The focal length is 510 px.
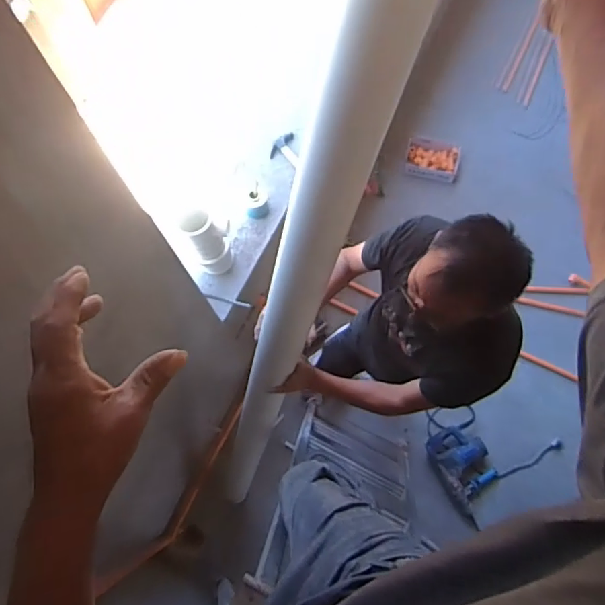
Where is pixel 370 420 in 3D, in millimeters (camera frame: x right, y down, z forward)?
(329, 569, 2473)

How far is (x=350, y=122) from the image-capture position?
25.92 inches

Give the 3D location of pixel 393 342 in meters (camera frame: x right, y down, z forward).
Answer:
(0.249, 0.109, 1.400)

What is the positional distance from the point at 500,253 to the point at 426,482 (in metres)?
1.820

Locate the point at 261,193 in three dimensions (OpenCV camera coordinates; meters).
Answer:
(-0.140, -0.375, 1.763)

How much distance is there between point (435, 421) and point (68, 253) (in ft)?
6.820

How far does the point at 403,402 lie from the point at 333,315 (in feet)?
3.711

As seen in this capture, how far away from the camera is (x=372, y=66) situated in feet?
1.960

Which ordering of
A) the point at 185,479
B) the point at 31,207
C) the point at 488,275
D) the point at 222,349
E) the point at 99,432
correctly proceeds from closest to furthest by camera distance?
1. the point at 99,432
2. the point at 31,207
3. the point at 488,275
4. the point at 222,349
5. the point at 185,479

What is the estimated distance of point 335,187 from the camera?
0.765 meters

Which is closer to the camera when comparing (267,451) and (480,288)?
(480,288)

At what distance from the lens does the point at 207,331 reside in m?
1.730

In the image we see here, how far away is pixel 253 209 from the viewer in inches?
71.60

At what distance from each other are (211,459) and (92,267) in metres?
1.701

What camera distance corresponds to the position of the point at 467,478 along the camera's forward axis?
2.367 metres

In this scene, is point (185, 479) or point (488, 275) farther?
point (185, 479)

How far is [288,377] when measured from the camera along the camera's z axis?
1.300 metres

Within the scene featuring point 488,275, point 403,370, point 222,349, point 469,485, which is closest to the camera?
point 488,275

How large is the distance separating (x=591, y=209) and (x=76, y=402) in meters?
0.379

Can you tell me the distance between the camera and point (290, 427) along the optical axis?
2.458 meters

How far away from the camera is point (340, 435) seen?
6.308 ft

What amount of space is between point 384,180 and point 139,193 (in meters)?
1.341

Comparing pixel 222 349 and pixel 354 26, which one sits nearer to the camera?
pixel 354 26
